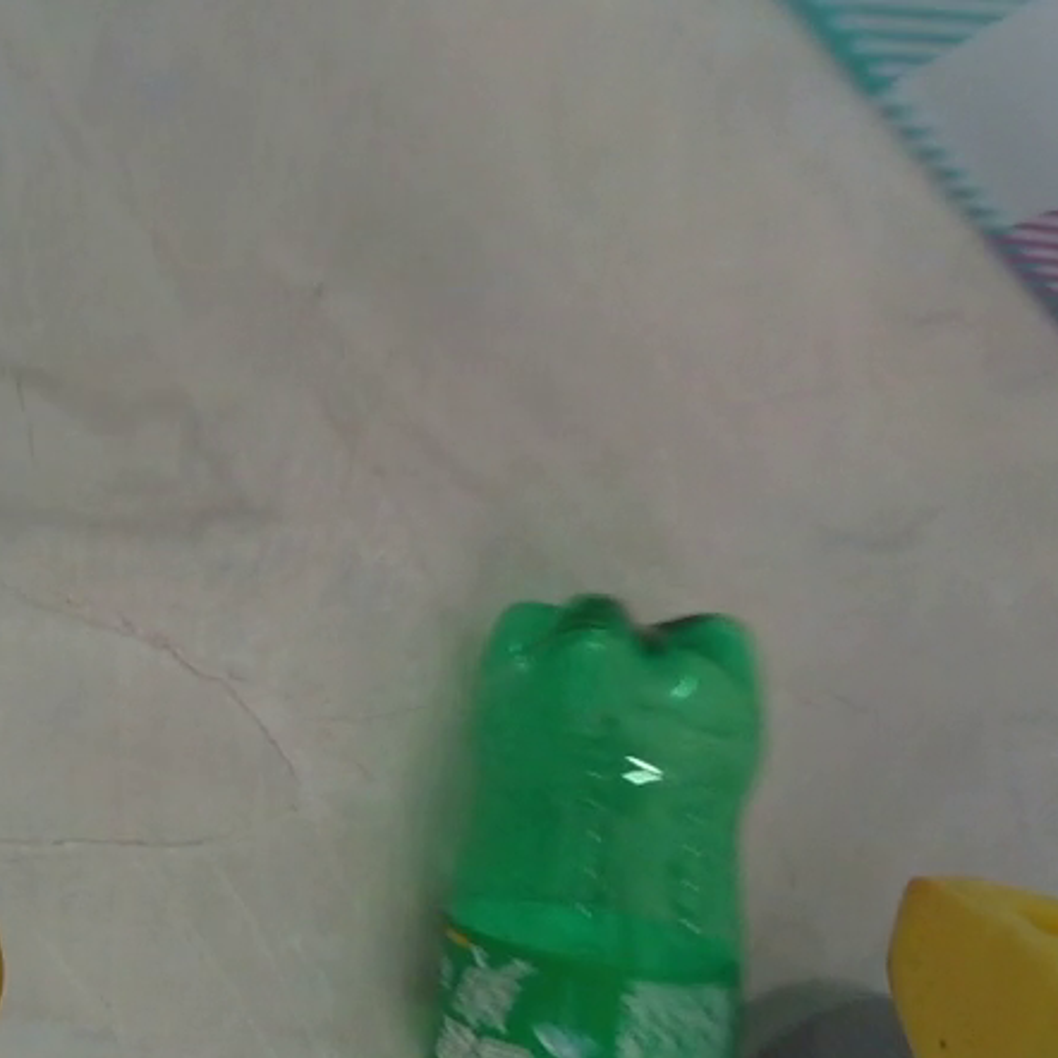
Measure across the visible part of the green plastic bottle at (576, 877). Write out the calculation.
Actual size: about 5.5 cm
Endpoints: (458, 866), (737, 892)
Apparent size = sqrt((737 - 458)^2 + (892 - 866)^2) = 280 px
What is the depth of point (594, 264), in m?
0.25
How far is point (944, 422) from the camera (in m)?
0.33
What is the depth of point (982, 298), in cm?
35.4
